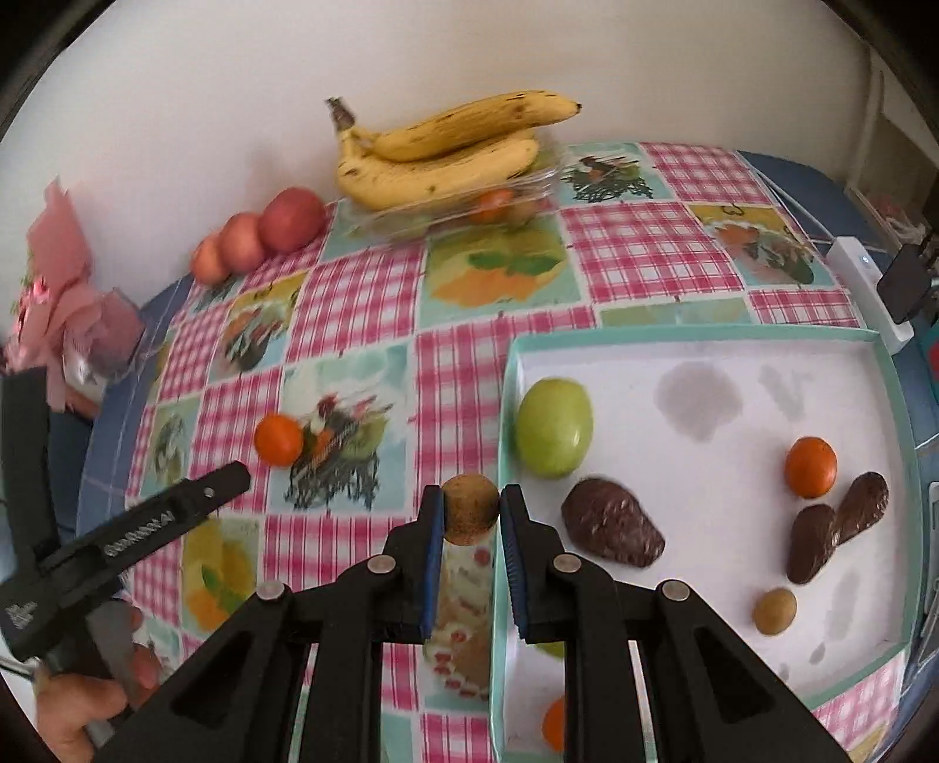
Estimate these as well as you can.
| width of the smooth green apple in scene | 0.039 meters |
| depth reading for the smooth green apple | 0.163 meters |
| lens-to-shallow white tray distance | 0.181 meters |
| line length the small round tan fruit seen at column 469, row 507 to the shallow white tray seen at column 693, row 344 | 0.162 meters |
